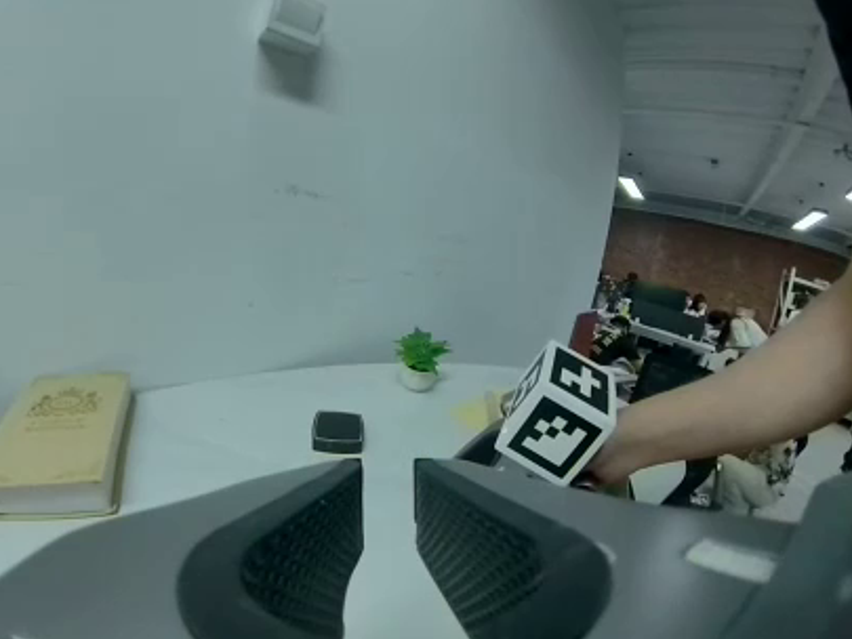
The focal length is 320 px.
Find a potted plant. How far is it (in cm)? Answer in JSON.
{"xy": [415, 349], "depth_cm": 54.3}
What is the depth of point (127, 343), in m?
0.382
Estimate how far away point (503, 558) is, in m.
0.062
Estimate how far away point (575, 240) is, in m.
1.358
